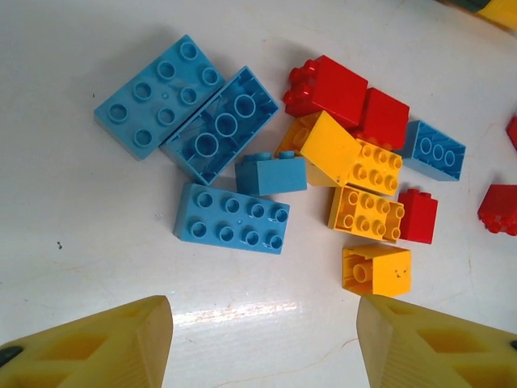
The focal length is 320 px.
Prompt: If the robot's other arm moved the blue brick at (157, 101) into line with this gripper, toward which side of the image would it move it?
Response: Right.

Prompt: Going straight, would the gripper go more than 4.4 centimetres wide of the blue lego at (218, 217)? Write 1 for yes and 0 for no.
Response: 0

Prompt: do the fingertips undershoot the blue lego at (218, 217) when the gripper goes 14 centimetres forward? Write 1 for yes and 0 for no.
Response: 0

